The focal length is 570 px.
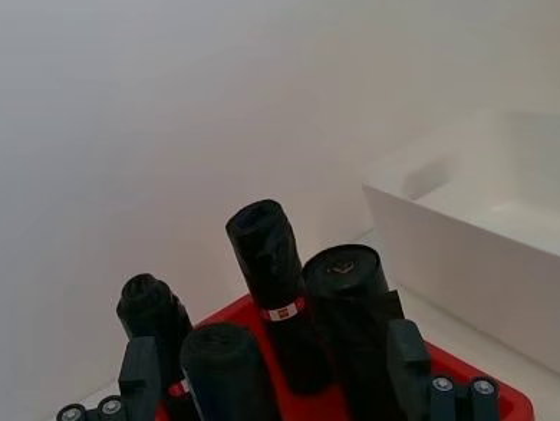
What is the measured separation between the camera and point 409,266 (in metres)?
0.53

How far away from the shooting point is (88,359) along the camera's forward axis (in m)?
0.54

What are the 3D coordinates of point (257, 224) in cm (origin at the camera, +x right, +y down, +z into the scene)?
(-1.6, 1.0, 40.2)

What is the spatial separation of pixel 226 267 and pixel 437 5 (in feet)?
1.27

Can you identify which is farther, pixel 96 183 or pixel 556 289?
pixel 96 183

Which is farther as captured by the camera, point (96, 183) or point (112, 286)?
point (112, 286)

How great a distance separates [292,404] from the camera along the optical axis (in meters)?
0.47

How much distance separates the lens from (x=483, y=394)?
0.530ft

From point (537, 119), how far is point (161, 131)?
364 mm

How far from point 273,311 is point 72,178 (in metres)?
0.21

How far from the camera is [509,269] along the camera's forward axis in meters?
0.41

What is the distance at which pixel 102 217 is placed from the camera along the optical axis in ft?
1.67

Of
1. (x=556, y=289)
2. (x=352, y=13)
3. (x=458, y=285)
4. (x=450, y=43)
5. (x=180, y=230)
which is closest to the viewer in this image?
(x=556, y=289)

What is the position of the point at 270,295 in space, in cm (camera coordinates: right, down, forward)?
(-0.7, 6.0, 41.7)

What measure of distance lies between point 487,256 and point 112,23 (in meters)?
0.35

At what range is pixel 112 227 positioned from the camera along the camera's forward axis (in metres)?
0.52

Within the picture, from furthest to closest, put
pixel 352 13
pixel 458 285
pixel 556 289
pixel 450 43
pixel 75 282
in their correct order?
1. pixel 450 43
2. pixel 352 13
3. pixel 75 282
4. pixel 458 285
5. pixel 556 289

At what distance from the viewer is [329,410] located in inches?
17.89

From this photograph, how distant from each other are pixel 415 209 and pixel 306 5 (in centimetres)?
24.1

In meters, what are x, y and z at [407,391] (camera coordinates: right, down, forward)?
(0.036, 0.051, 0.168)

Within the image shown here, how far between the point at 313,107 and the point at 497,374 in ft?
1.00

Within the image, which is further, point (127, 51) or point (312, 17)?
point (312, 17)

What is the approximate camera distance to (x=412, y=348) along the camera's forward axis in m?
0.17
